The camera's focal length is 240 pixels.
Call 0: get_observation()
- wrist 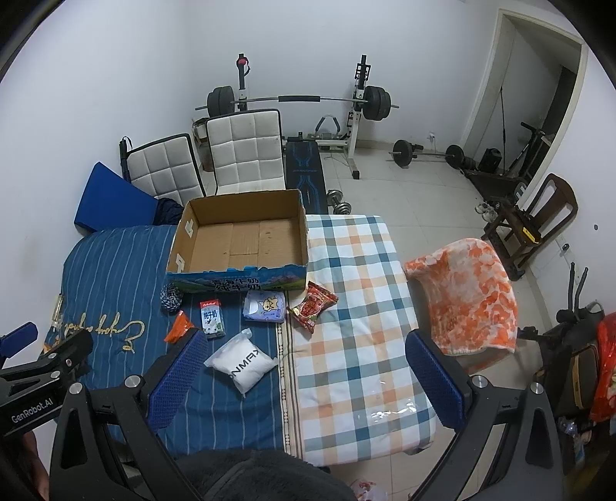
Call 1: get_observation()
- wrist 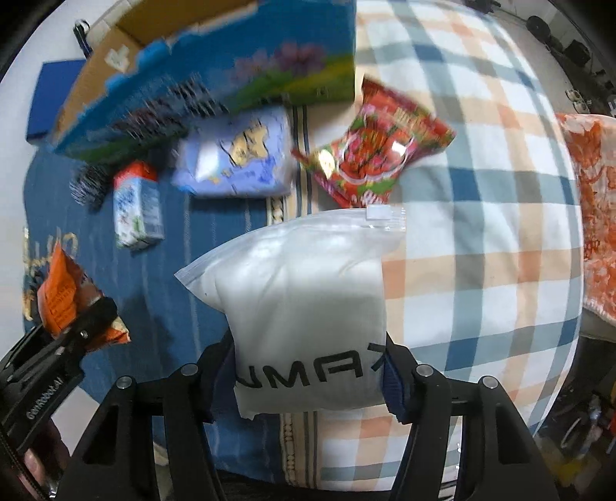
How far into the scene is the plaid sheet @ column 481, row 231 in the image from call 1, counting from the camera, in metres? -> Around 0.17 m.
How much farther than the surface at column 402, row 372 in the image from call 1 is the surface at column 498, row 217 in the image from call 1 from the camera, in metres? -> Around 0.10 m.
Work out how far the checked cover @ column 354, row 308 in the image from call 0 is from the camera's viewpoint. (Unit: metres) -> Around 0.56 m.
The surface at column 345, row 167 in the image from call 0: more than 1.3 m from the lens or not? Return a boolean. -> True
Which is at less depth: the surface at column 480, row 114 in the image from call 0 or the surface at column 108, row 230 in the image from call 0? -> The surface at column 108, row 230 in the image from call 0.
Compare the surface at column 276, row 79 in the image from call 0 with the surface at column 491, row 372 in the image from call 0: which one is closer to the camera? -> The surface at column 491, row 372 in the image from call 0.
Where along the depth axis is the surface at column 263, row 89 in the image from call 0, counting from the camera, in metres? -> Around 1.68 m.
